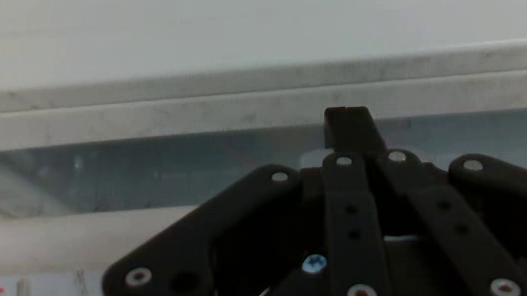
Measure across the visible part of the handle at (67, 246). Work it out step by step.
Physical size ~ 1.6 cm
Opposite edges: (65, 217), (69, 268)
Size in pixels = sqrt((69 - 65)**2 + (268 - 217)**2) = 51 px
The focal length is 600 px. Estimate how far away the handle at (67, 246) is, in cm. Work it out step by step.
Distance from the camera = focal length * physical size / size in pixels = 600 * 1.6 / 51 = 18.8 cm
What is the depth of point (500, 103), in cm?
22.3
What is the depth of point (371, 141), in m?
0.164
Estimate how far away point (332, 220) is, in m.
0.117
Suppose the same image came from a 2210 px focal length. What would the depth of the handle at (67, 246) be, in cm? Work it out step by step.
Distance from the camera = focal length * physical size / size in pixels = 2210 * 1.6 / 51 = 69.3 cm
